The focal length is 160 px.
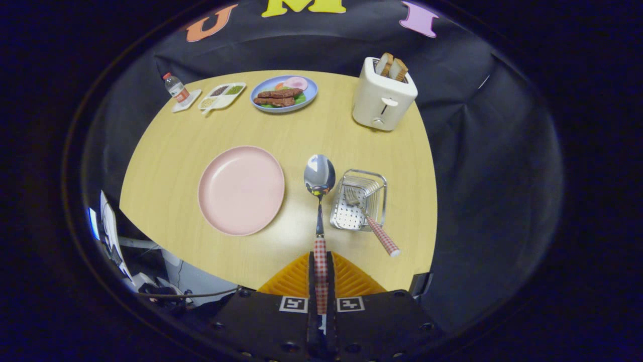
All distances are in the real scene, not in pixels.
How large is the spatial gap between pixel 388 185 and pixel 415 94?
0.824ft

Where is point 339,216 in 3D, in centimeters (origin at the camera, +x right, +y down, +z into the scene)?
(2.6, 7.2, 30.9)

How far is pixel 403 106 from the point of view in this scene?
0.296 metres

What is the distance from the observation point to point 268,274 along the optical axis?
10.00 inches

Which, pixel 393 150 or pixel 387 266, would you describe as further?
pixel 393 150

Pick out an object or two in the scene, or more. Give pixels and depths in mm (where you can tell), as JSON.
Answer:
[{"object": "small bottle", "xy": [175, 88]}, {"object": "wire cutlery holder", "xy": [363, 197]}, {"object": "round wooden table", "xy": [171, 151]}, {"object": "white toaster", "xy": [383, 95], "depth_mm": 279}, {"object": "spoon", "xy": [319, 177], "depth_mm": 177}, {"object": "pink plate", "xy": [241, 190], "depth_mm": 311}]

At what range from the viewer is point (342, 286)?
8.3 cm

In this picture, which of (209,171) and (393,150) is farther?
(393,150)

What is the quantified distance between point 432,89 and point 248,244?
984 mm

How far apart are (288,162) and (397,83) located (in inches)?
12.77

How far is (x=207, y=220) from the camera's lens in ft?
0.837

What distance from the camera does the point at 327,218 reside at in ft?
1.032

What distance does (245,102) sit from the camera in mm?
402

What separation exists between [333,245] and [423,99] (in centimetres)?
86.9

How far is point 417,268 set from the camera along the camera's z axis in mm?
278

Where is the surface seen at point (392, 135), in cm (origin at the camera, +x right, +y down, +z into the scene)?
(18.9, -16.1, 41.4)

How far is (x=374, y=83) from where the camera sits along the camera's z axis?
257 mm

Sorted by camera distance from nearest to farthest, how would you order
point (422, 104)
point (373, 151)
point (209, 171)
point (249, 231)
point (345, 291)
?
point (345, 291), point (249, 231), point (209, 171), point (373, 151), point (422, 104)
